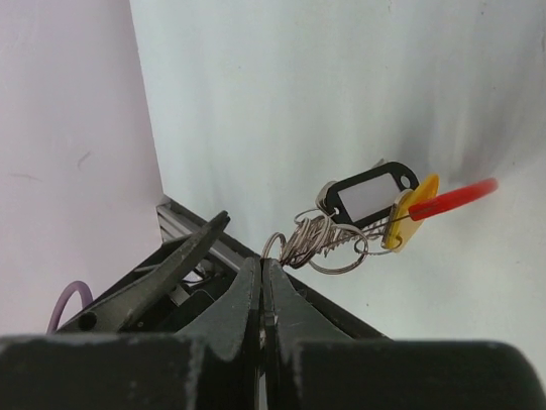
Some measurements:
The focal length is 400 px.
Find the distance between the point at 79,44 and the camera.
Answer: 64.8 cm or so.
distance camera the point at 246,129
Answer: 43.7 cm.
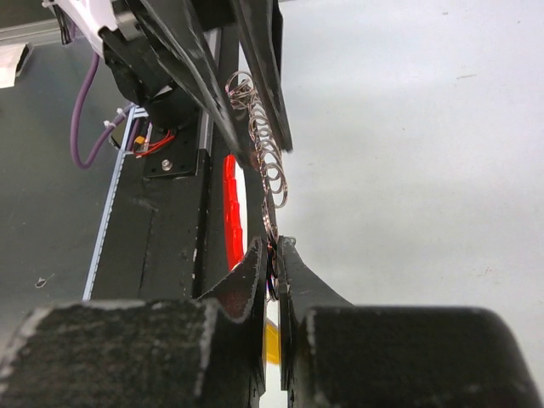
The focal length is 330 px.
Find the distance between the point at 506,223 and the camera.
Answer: 33.8 cm or so.
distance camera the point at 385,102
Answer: 43.9 cm.
